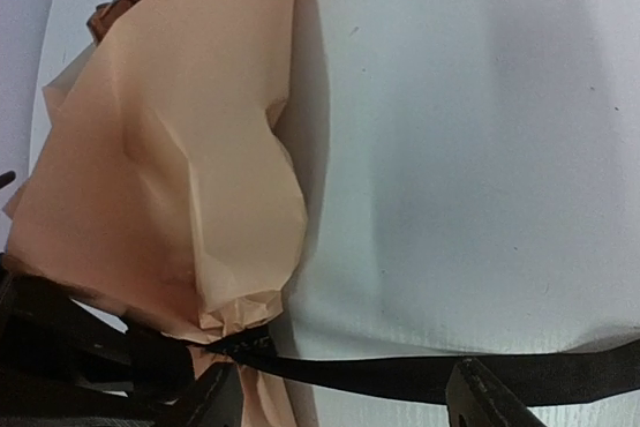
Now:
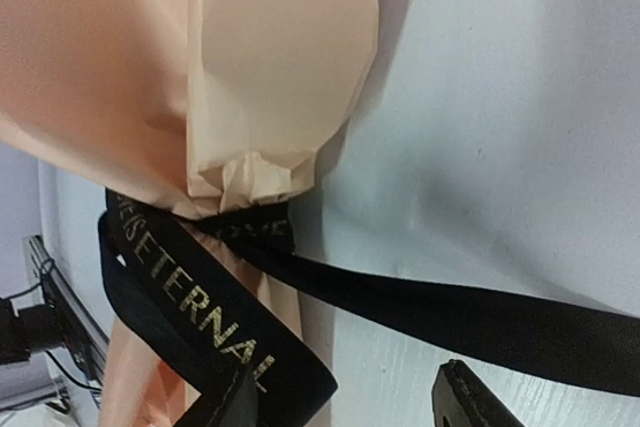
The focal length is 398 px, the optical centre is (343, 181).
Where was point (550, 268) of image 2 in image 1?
[444, 335]
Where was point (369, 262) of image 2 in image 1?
[329, 355]
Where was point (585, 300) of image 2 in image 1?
[472, 351]
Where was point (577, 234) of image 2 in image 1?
[455, 311]
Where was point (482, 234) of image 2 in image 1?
[396, 323]
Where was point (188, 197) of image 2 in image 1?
[201, 330]
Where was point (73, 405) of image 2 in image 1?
out of view
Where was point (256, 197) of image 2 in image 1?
[246, 324]
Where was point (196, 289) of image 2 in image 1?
hidden
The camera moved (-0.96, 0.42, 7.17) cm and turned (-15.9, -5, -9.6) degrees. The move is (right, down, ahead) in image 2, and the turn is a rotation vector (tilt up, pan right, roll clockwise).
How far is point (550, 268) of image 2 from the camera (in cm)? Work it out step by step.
Same point in image 1: (444, 335)
Lens distortion: too large to triangulate
Depth by eye ≈ 10.7 cm
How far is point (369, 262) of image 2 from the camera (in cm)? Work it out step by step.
Same point in image 1: (329, 355)
Lens distortion: too large to triangulate
Depth by eye ≈ 14.6 cm
